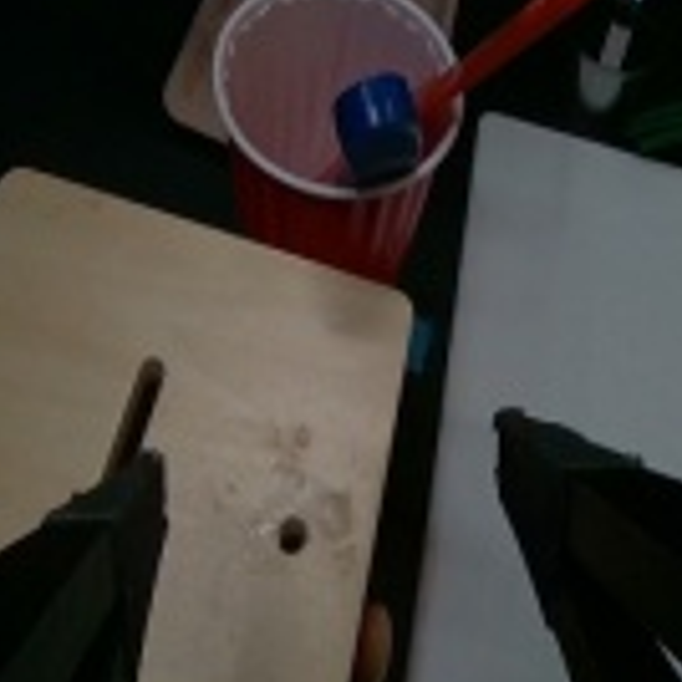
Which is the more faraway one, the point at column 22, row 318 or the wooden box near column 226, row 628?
I think the point at column 22, row 318.
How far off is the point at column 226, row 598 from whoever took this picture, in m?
Roughly 0.222m from the viewpoint.
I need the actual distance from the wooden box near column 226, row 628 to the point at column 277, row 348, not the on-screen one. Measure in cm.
7.2cm or so.
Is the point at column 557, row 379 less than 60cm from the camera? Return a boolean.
true
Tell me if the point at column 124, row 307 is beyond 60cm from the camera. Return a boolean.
false
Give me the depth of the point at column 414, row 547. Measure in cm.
Estimated at 33.0cm.
